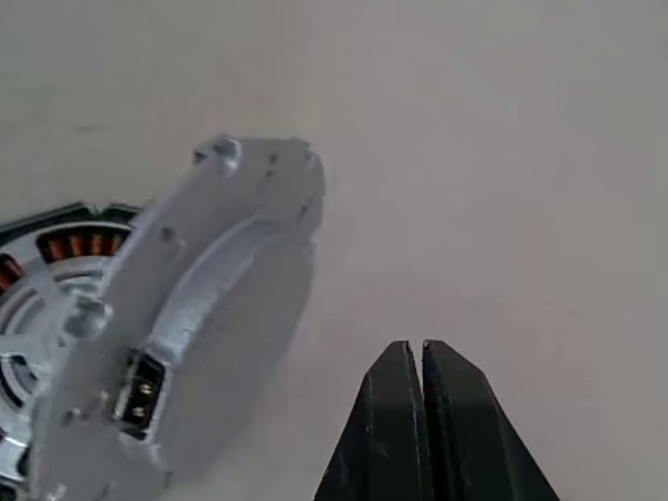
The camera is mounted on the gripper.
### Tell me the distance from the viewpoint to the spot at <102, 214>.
7.6 inches

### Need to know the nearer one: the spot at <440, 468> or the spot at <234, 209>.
the spot at <440, 468>

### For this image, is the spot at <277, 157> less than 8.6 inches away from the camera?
yes

